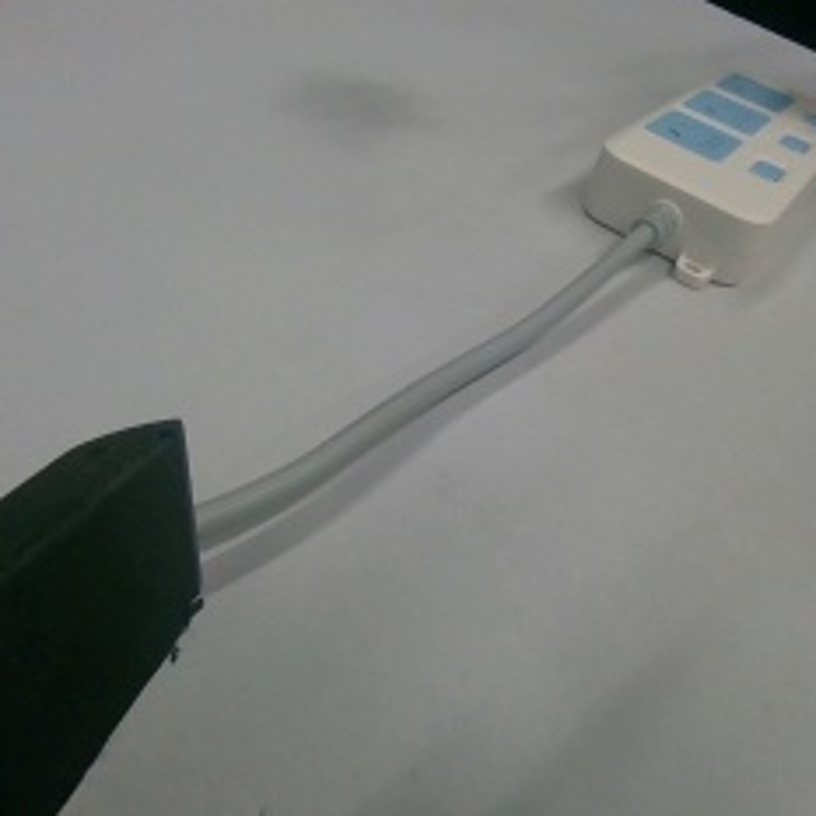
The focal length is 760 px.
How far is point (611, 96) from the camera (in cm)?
40.0
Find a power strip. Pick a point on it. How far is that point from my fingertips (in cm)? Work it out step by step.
Where the fingertips would meet: at (555, 446), depth ~ 11.4 cm
Power strip: at (730, 152), depth ~ 30.8 cm
Ahead = object depth - fingertip depth = 30.8 - 11.4 = 19.4 cm
Right of the fingertips ~ 8.8 cm
Down from the fingertips ~ -10.7 cm
Total distance = sqrt(ahead**2 + right**2 + down**2) = sqrt(19.4**2 + 8.8**2 + (-10.7)**2) = 23.8 cm
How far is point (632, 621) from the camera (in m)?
0.175
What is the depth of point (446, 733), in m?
0.149
